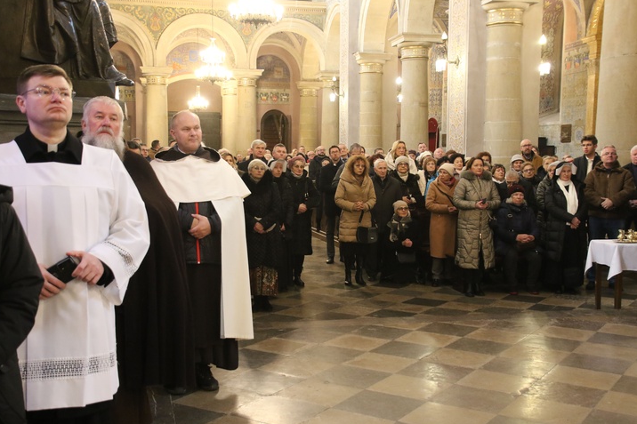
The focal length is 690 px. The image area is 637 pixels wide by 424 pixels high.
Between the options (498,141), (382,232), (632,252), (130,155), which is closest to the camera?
(130,155)

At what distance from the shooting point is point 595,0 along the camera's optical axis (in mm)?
18515

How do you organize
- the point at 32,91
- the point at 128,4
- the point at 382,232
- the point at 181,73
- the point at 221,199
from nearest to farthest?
the point at 32,91 < the point at 221,199 < the point at 382,232 < the point at 128,4 < the point at 181,73

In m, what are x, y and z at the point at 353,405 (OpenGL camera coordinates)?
(0.21, -1.18, -4.16)

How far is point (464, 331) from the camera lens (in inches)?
236

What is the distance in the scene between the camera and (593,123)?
18.2 m

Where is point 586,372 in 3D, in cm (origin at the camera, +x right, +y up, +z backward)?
(190, -113, -487)

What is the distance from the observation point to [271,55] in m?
27.9

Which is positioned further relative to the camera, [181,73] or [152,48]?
[181,73]

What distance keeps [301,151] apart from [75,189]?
15623mm

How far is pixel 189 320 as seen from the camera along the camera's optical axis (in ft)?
12.8

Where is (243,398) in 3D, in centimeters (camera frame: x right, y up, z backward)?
(-47, -117, -429)

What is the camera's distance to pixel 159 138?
22.0m

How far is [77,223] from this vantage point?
2.69 m

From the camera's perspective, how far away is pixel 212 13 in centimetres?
2199

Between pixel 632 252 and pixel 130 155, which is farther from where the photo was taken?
pixel 632 252

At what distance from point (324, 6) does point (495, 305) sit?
17014 mm

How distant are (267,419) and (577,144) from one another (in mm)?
17248

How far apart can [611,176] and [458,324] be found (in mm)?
3025

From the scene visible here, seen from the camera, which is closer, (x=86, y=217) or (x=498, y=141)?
(x=86, y=217)

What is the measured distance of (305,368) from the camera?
4.91 meters

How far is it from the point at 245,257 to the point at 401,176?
15.2ft

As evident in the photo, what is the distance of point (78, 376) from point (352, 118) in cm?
1593
